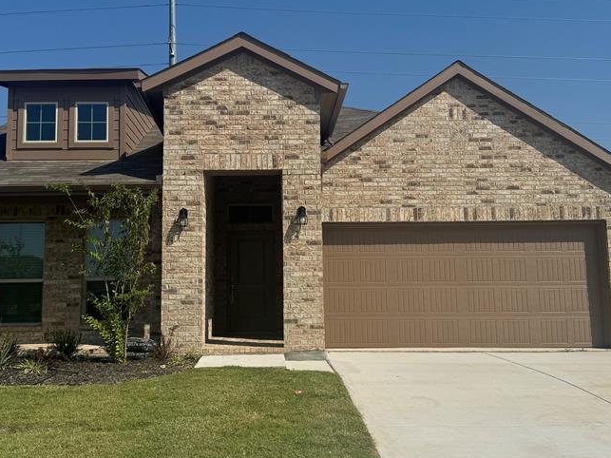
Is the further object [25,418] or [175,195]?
[175,195]

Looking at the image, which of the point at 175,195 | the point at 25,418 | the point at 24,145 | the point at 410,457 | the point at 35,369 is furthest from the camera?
the point at 24,145

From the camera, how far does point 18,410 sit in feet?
21.9

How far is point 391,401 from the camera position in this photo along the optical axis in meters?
7.36

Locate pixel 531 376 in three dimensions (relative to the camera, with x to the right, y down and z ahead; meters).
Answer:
(3.22, 2.10, 8.95)

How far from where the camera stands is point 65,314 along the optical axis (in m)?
11.9

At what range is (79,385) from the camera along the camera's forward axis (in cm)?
810

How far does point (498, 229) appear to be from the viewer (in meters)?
12.0

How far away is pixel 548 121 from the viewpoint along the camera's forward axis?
12.0 meters

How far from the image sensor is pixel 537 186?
39.2ft

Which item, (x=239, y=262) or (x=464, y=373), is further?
(x=239, y=262)

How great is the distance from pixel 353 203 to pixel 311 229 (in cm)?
118

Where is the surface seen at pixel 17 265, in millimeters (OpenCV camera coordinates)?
(-5759, 730, 12159)

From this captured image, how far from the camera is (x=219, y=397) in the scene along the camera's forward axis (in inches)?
282

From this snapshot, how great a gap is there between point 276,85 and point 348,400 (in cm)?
630

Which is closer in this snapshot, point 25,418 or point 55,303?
point 25,418

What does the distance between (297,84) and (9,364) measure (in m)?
6.76

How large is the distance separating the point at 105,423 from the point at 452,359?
626 centimetres

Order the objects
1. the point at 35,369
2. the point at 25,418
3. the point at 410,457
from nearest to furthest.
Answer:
the point at 410,457 → the point at 25,418 → the point at 35,369

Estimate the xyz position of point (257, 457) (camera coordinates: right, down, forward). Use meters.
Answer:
(-0.40, 1.89, 5.12)

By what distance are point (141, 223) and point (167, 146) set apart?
1.81 meters

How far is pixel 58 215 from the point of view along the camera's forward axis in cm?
1211

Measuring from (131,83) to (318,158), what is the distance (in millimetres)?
4986
